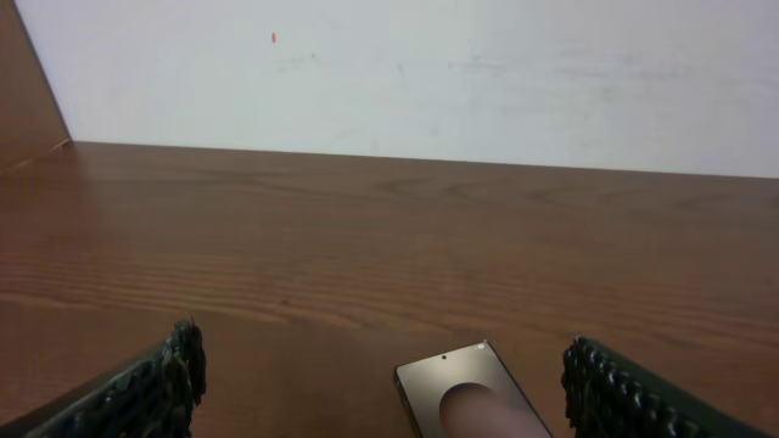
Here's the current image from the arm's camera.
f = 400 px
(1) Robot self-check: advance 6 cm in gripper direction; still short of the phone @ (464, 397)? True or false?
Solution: True
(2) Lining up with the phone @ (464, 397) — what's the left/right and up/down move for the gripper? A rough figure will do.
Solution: Right: 5 cm and down: 15 cm
